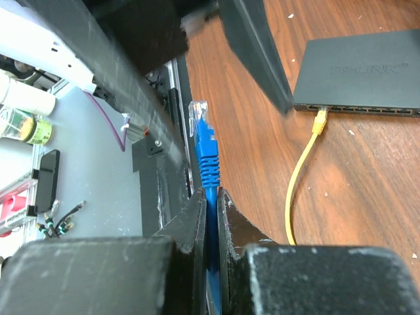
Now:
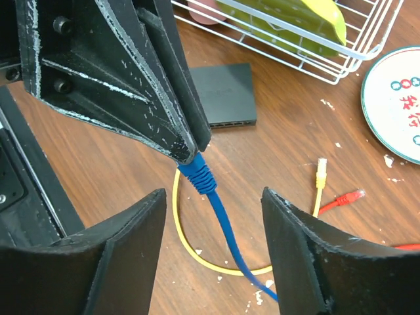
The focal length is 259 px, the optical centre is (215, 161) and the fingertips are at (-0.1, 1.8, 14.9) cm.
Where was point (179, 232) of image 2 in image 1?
[286, 222]
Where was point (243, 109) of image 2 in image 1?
[417, 93]
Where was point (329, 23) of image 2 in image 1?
out of view
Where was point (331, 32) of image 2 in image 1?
out of view
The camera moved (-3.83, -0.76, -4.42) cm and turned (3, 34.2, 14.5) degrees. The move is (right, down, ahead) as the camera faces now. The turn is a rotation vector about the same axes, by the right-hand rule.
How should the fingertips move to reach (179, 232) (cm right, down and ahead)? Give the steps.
Same point in image 1: (286, 222)
Lens distortion: small
Without the rotation = (286, 222) rotated by (-3, -34.2, -14.5) degrees = (144, 237)
Shift in x = 144 - 179 = -35 px
Pixels from centre = 144 - 215 = -71 px
Depth = (focal length * move right - pixels from centre * move ahead) / shift = (259 * (-3.83) - (-71) * (-4.42)) / (-35) = (-991.97 - 313.82) / (-35) = -1305.79 / (-35) = 37.3 cm
Right of the camera = (x - centre x) * depth / focal length = (179 - 215) * 37.3 / 259 = -5.2 cm
Down from the camera = (y - centre y) * depth / focal length = (232 - 161) * 37.3 / 259 = 10.2 cm
From the fingertips = (right, down, depth) - fingertips = (-5.2, 10.2, 37.3) - (-0.1, 1.8, 14.9) = (-5.1, 8.4, 22.4) cm
Between the fingers? no
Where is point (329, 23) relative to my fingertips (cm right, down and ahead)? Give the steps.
Same point in image 1: out of view, so can't triangulate
Depth by eye: about 27.4 cm
Right of the camera: about 12.2 cm
Down from the camera: about -14.8 cm
From the fingertips = (right, down, depth) - fingertips = (12.2, -14.8, 27.4) - (-0.1, 1.8, 14.9) = (12.3, -16.6, 12.5) cm
Between the fingers? no
